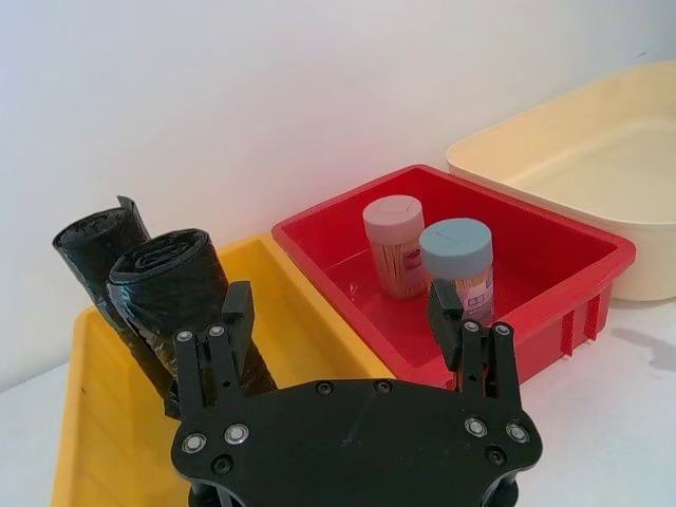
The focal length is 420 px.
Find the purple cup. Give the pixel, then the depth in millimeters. not in view
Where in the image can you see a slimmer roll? (93, 246)
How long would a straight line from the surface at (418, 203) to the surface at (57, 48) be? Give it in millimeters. about 320 millimeters
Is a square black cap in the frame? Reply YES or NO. NO
